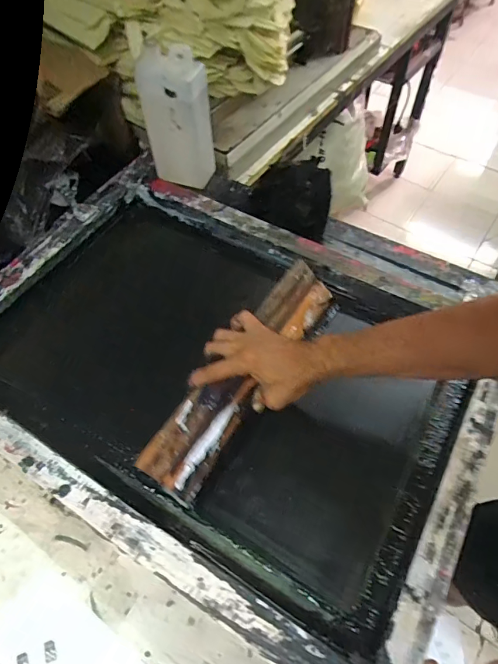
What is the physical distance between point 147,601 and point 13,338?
0.379 metres

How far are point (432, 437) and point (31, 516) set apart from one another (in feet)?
1.569

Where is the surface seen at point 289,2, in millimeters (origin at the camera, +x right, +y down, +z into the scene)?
(73, -596, 748)

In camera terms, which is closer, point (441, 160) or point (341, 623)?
point (341, 623)

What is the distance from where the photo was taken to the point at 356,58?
1004 mm

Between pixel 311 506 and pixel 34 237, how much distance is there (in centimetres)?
70.8

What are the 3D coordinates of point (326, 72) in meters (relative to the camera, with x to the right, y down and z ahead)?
(0.182, -0.610, 0.973)

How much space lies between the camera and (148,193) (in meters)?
0.688

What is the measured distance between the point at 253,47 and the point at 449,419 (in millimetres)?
682

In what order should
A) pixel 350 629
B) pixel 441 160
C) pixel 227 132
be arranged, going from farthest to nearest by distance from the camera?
pixel 441 160
pixel 227 132
pixel 350 629

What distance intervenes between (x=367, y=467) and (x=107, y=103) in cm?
81.1

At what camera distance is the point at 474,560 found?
61.7 cm

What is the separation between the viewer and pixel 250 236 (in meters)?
0.636

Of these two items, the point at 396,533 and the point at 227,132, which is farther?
the point at 227,132

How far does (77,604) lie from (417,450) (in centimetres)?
40.9

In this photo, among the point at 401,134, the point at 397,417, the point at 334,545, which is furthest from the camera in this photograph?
the point at 401,134

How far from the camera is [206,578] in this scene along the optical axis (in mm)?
397

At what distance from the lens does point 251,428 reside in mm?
519

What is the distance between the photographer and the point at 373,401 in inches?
21.09

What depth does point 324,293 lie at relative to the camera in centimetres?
59.2

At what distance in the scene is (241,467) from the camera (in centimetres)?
49.7

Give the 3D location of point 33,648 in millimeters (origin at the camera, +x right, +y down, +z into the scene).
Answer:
(-213, 313, 409)

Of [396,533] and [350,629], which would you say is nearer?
[350,629]
